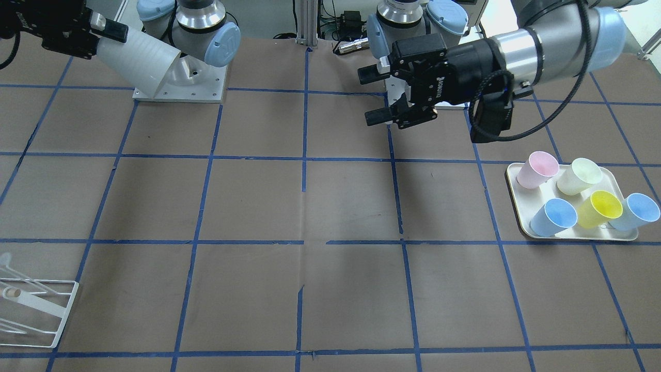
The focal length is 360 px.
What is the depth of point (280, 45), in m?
1.178
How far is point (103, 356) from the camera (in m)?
0.714
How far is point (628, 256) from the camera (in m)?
0.870
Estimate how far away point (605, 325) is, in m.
0.795
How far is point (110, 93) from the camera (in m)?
1.052
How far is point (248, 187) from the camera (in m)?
0.918
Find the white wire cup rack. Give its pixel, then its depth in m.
(20, 297), 0.626 m
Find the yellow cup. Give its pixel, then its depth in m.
(601, 206), 0.884 m
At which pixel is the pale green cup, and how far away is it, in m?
(583, 173), 0.931 m
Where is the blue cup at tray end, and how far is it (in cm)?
(639, 208), 87.9 cm
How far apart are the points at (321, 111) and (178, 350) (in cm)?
70.4
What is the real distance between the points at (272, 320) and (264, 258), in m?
0.138
